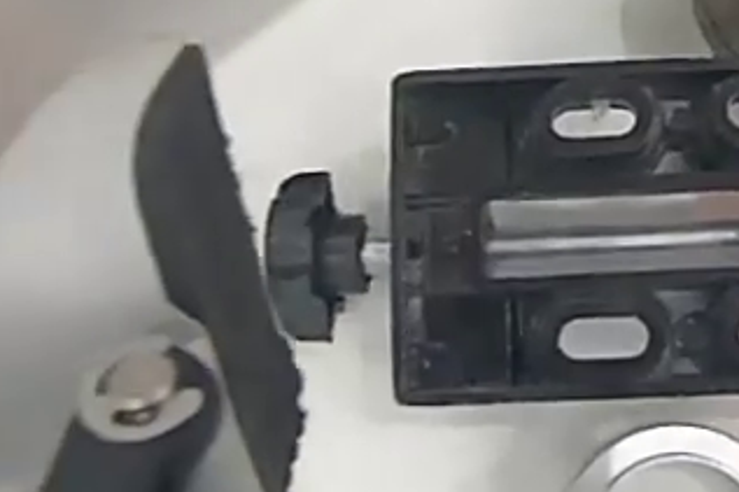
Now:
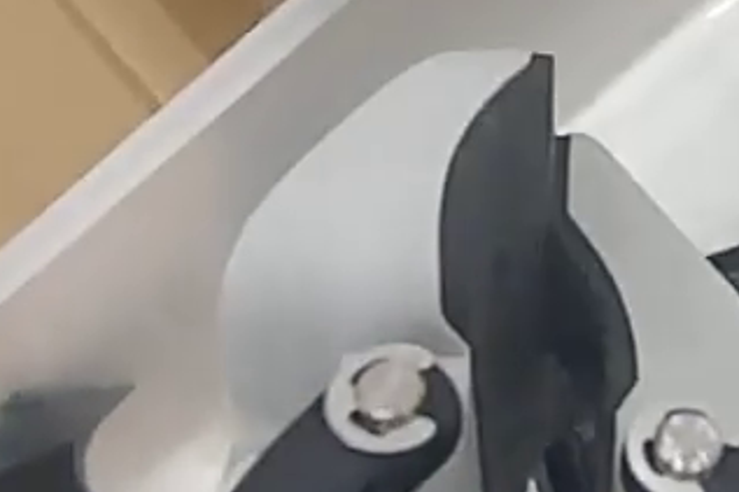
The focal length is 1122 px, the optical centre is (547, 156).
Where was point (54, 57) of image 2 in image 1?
out of view
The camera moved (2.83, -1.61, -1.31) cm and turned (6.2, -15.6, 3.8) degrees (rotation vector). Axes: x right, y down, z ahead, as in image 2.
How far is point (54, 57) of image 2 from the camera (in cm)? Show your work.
Match in image 1: out of view, so can't triangulate
Depth: about 31.3 cm
